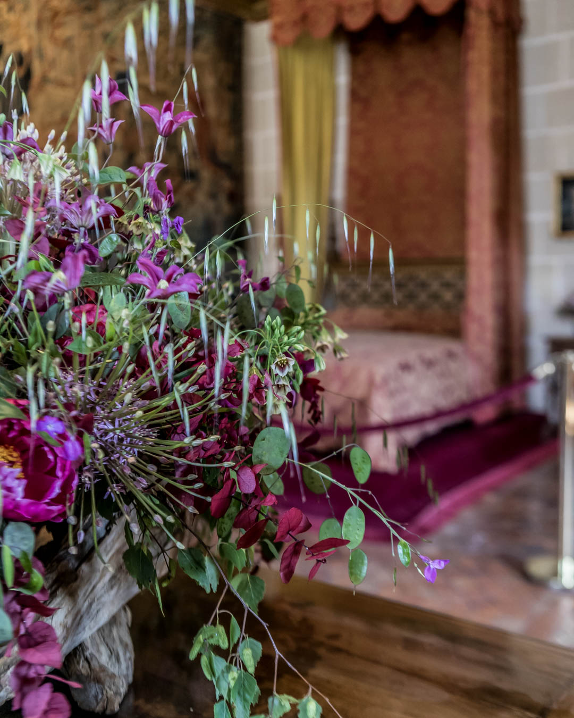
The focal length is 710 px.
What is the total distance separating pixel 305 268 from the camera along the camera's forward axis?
4344mm

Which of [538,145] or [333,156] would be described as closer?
[538,145]

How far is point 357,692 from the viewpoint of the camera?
3.39 feet

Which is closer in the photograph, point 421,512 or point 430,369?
point 421,512

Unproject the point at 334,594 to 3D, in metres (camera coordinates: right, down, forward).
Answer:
(0.09, 0.45, 1.38)

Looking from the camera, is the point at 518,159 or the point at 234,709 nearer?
the point at 234,709

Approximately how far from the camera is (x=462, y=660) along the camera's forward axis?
1.13 metres

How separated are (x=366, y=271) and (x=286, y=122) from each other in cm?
168

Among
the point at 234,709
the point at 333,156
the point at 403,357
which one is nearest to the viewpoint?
the point at 234,709

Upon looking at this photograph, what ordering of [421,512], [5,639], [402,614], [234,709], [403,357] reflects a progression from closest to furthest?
[5,639] < [234,709] < [402,614] < [421,512] < [403,357]

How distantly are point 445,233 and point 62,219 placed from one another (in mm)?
5794

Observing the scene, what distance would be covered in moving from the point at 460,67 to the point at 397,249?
1614mm

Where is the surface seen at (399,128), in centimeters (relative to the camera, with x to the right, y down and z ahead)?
(102, -210, 650)

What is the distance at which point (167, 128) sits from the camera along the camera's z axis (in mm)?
829

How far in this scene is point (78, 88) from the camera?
5926mm

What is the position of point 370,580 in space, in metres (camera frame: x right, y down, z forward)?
(0.39, 1.04, 3.36)

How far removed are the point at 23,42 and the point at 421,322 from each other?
3947 mm

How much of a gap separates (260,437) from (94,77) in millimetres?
483

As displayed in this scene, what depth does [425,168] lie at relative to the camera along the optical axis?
250 inches

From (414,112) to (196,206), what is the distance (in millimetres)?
2428

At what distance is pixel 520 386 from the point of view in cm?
384

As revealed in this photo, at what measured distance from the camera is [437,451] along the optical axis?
178 inches

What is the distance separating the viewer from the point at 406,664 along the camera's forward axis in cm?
111
